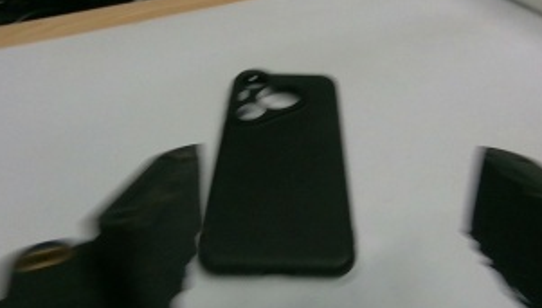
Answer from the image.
Is it pixel (424, 53) or pixel (179, 125) that's closer to the camera? Tell me briefly. -> Should be pixel (179, 125).
How far apart, point to point, are pixel (404, 126) and pixel (494, 60)? Tell me briefly. -> Roughly 5.3 inches.
With pixel (316, 125) as zero, what's the depth of pixel (494, 60)? Tell me briefly. -> It's 2.8 inches farther away.
